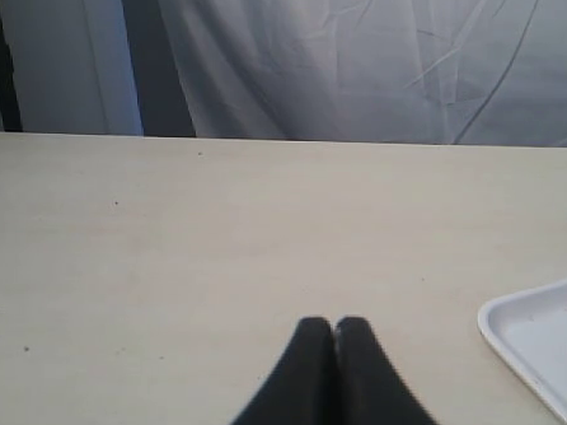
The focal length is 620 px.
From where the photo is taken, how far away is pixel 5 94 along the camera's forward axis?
2.481ft

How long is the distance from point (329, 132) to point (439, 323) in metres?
0.458

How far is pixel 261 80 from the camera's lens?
0.831m

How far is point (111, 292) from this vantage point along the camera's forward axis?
0.459m

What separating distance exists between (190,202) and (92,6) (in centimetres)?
44.1

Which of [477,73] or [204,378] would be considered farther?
[477,73]

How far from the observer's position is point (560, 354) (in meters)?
0.382

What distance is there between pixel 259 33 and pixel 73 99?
11.88 inches

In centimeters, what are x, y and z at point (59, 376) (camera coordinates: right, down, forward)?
(-13.3, 9.7, 38.9)

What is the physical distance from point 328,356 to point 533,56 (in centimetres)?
73.1

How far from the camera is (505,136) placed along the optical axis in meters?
0.794

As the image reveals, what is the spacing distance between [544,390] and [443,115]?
0.502m

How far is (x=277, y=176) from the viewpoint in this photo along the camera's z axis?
615 millimetres

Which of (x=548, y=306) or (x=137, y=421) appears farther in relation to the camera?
(x=548, y=306)

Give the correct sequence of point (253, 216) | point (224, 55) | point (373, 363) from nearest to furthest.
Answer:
point (373, 363) < point (253, 216) < point (224, 55)

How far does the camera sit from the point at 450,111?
2.585ft

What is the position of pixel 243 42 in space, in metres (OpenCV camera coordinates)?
(-0.051, -0.219, 0.807)

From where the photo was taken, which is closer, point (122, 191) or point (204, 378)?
point (204, 378)

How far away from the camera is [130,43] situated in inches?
35.99

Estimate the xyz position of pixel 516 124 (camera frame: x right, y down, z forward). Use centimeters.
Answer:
(29.9, -11.3, 78.2)

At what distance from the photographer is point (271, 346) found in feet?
1.320

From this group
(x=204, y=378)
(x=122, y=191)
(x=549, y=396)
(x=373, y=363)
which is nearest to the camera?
(x=373, y=363)

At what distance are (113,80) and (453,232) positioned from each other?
61.6 centimetres
